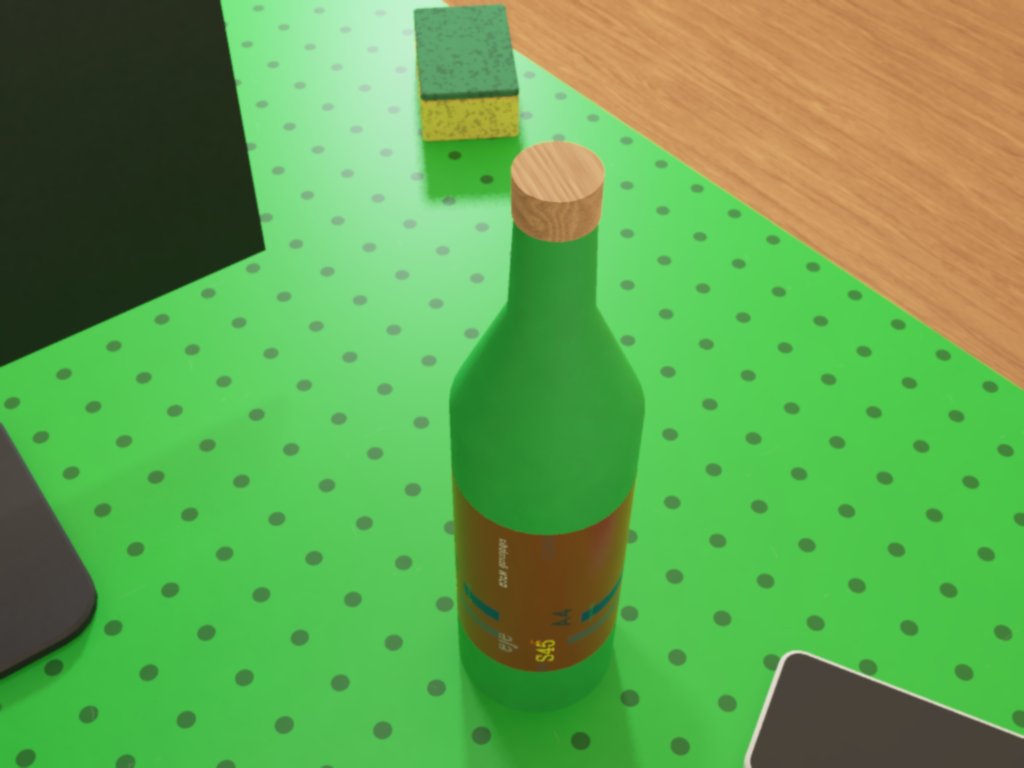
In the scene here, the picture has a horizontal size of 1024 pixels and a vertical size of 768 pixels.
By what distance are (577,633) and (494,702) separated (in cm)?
7.7

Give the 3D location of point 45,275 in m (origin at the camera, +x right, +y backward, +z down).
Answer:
(-0.211, -0.596, -0.049)

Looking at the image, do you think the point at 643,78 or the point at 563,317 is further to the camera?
the point at 643,78

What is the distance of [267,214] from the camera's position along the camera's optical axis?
851 millimetres

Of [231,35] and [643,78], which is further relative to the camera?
[643,78]

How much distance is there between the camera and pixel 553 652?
22.95 inches

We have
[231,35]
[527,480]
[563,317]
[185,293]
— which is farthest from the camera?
[231,35]

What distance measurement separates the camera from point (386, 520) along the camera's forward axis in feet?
2.29

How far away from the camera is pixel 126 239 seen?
0.61 metres

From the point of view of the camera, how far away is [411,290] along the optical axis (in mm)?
808

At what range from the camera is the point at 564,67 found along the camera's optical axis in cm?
205.9

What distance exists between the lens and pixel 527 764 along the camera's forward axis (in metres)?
0.61

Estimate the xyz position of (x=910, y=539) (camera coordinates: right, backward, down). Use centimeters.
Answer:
(21.0, -69.2, 8.2)

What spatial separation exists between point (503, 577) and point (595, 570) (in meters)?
0.04

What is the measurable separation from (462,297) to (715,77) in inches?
53.41

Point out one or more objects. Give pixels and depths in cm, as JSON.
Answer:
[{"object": "sponge", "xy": [466, 72], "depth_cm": 88.5}]

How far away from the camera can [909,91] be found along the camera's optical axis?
202.8cm

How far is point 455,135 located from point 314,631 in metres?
0.39
